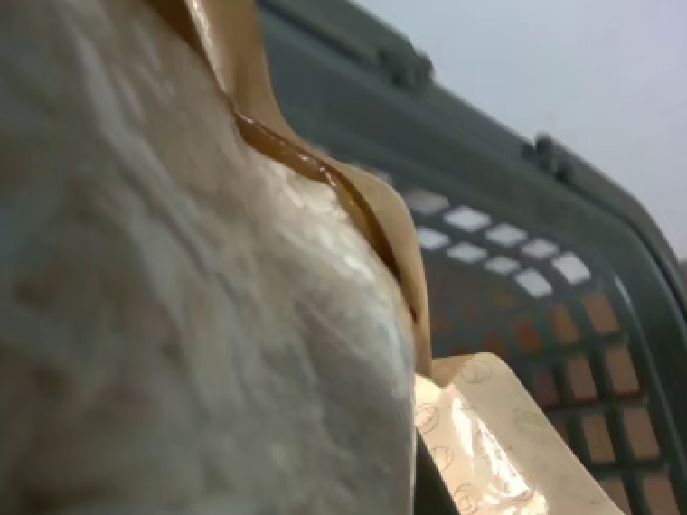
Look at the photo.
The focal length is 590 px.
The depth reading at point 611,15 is 35.4cm.
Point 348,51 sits 16.5cm from the camera.
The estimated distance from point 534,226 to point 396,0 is 13.9cm.
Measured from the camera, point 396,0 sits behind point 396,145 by 10.7cm.
